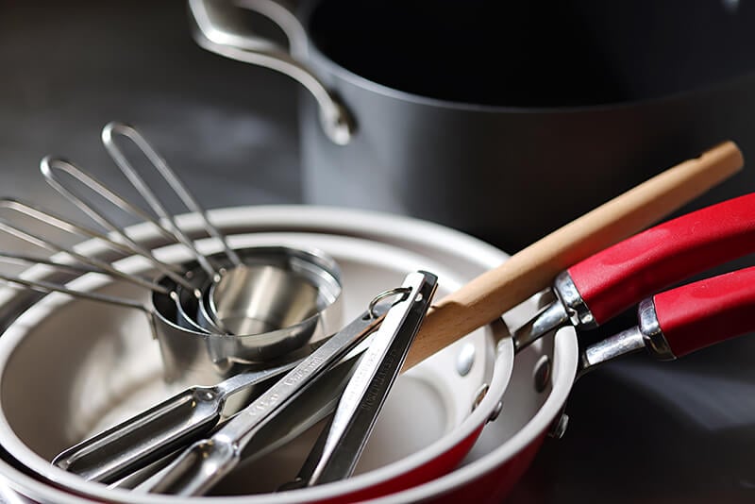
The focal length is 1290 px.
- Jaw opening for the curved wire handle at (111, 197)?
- 1.5 cm
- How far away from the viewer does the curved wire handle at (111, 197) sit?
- 57.7 cm
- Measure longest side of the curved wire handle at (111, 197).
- 9.2 cm
